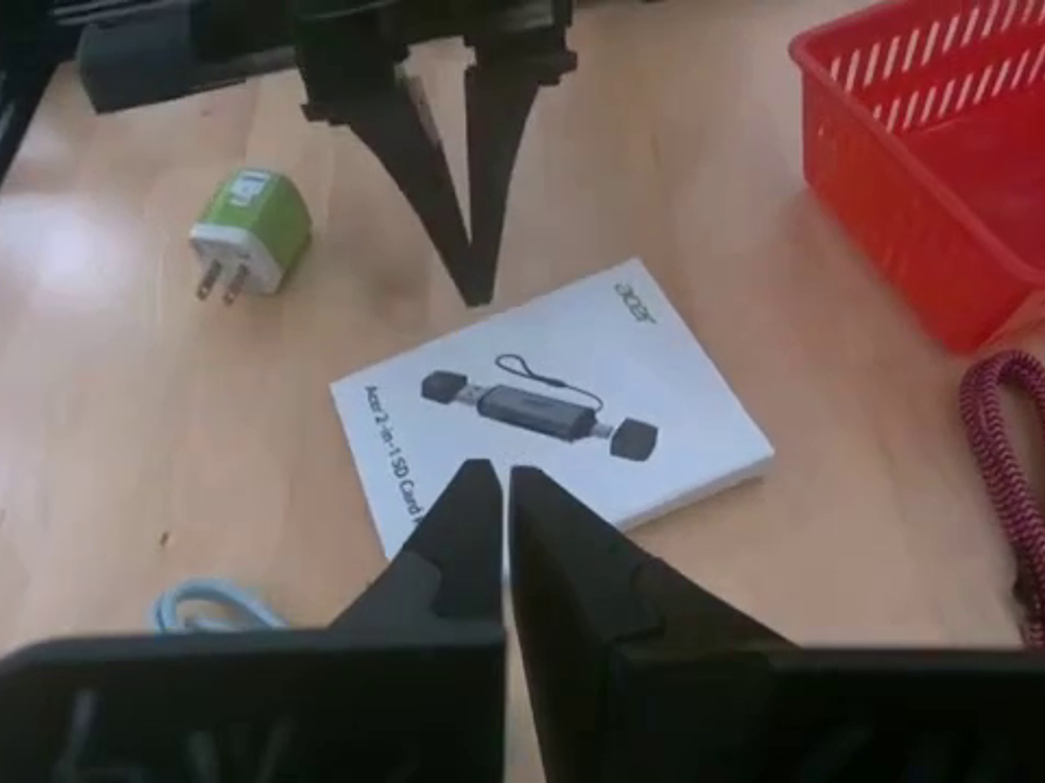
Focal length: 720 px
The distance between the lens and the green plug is 269 millimeters.
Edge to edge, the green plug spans 38 millimeters.
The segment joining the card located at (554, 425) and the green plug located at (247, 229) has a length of 139 millimeters.
